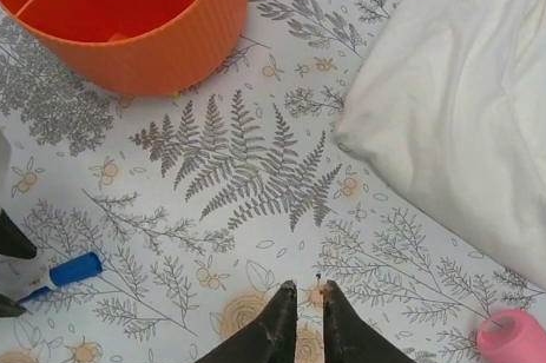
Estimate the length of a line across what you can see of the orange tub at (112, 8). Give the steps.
Actual span ≈ 13.6 cm
Opposite edges: (17, 19), (244, 19)
Span in pixels = 244 - 17 = 227 px
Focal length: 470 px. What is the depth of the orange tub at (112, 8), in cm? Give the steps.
Depth = focal length · actual span / span in pixels = 470 · 13.6 / 227 = 28.2 cm
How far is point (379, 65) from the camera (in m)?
0.324
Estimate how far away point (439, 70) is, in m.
0.314
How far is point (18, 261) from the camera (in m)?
0.336
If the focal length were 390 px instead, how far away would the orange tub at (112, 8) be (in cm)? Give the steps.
Depth = focal length · actual span / span in pixels = 390 · 13.6 / 227 = 23.4 cm
